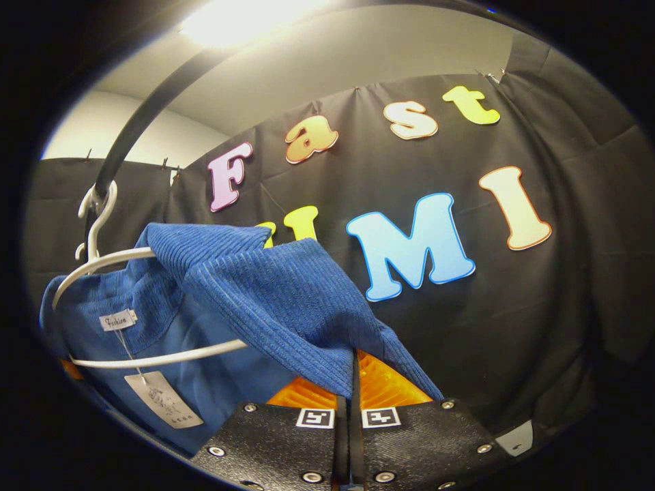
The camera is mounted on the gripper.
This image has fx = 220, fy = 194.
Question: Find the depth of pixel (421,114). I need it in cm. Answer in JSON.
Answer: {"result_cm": 63.2}

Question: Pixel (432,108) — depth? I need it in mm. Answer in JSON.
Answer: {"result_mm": 616}

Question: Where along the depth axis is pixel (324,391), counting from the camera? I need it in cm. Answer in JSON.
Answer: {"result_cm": 8.7}

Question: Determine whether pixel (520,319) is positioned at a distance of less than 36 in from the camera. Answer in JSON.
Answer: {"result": true}

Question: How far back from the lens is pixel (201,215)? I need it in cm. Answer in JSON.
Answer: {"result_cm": 94.0}

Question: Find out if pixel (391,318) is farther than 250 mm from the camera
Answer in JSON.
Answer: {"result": true}

